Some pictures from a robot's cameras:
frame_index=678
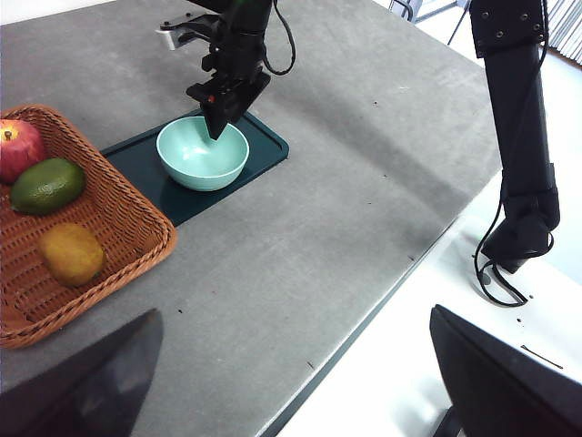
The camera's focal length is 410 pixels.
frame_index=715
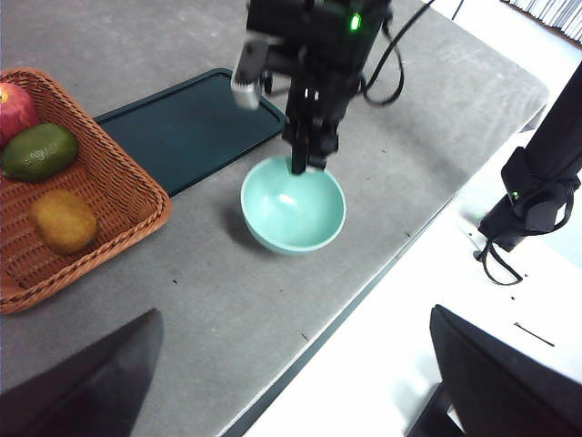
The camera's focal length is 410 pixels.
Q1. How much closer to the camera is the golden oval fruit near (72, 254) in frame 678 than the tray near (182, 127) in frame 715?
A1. 17.5 cm

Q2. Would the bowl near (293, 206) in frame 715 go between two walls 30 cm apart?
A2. yes

